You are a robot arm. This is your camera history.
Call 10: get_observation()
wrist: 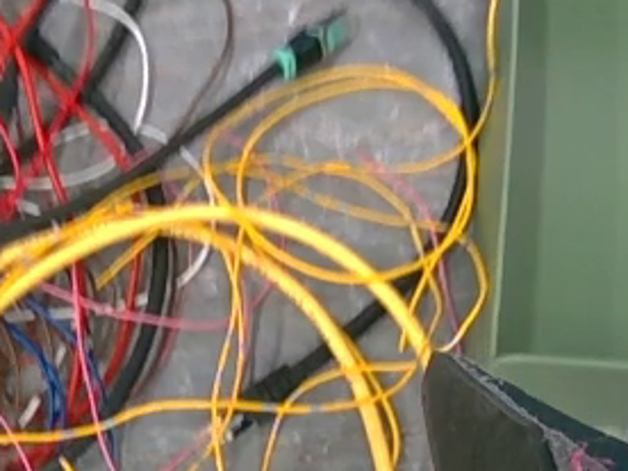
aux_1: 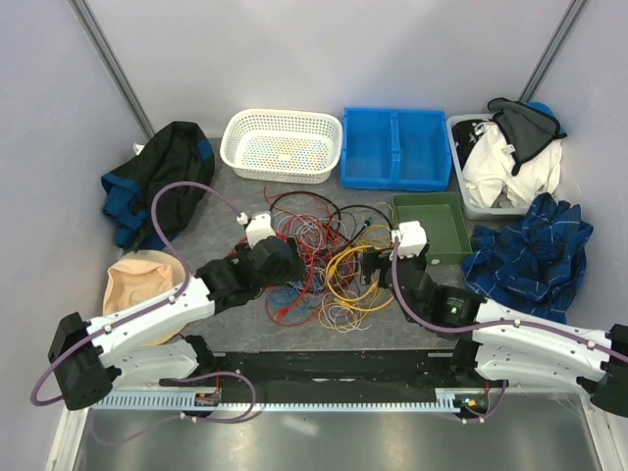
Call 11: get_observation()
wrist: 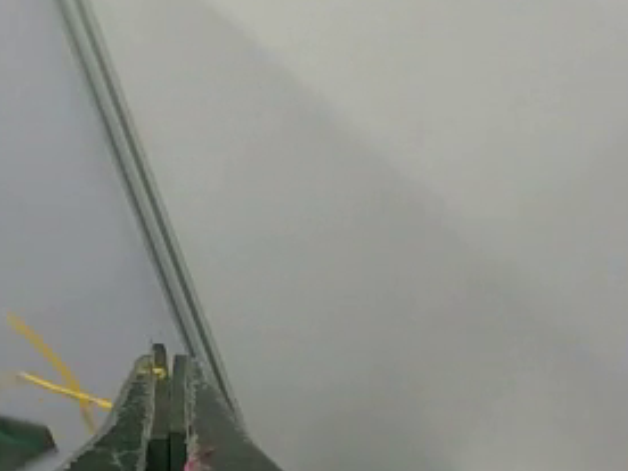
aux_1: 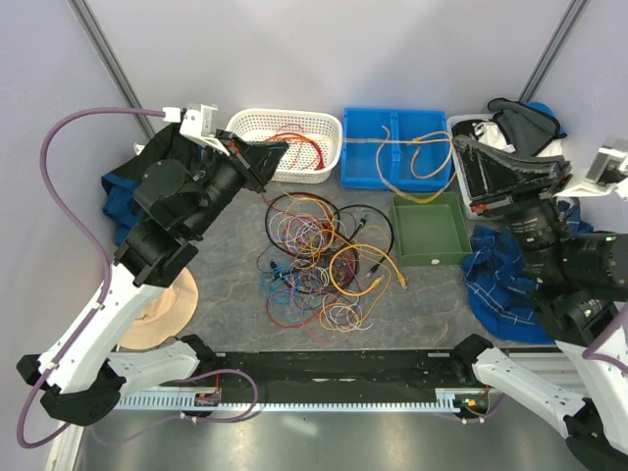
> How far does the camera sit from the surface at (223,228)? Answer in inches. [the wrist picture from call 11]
41.5
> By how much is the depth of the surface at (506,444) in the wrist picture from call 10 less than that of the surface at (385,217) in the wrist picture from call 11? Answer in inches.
30.8
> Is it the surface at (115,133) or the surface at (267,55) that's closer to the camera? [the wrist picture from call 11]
surface at (267,55)
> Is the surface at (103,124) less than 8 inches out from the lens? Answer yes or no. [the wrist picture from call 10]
no
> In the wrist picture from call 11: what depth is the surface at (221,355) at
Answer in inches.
45.1
